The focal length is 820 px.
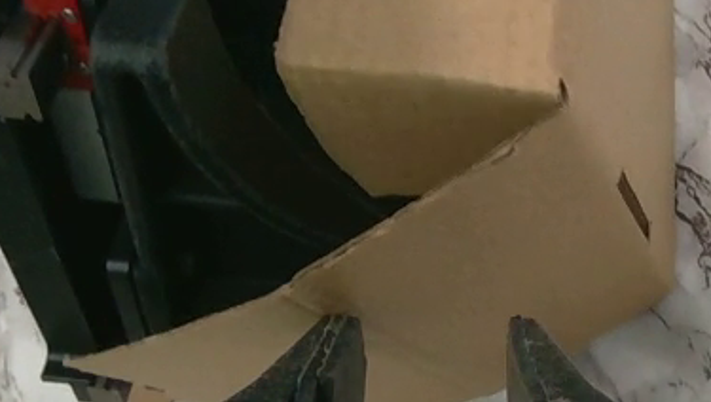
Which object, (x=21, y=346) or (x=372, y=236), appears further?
(x=21, y=346)

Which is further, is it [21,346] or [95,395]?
[21,346]

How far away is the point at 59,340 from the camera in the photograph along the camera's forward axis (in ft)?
0.561

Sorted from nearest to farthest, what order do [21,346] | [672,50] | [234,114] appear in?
[234,114] → [672,50] → [21,346]

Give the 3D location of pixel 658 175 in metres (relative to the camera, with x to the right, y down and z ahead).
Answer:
(0.067, -0.006, 0.176)

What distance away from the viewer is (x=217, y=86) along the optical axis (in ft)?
0.435

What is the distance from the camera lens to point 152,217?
0.143 meters

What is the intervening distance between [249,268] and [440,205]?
0.056 metres

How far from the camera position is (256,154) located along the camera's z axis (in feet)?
0.461

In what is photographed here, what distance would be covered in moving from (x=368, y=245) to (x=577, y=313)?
6.7cm

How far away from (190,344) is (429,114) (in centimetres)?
6.3

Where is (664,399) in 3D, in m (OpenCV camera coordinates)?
(0.072, 0.046, 0.184)

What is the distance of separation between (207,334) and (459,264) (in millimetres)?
48

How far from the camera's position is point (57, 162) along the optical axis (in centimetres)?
14.1

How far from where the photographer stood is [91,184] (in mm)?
146

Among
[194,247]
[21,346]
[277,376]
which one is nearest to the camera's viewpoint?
[277,376]

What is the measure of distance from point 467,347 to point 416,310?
0.079ft

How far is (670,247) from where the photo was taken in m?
0.186

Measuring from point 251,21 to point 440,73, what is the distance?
0.056 meters

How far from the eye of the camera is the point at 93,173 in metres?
0.144

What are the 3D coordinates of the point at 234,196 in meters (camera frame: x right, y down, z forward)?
(-0.019, -0.001, 0.137)

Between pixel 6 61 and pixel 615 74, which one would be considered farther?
pixel 615 74

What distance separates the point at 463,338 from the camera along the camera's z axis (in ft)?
0.544
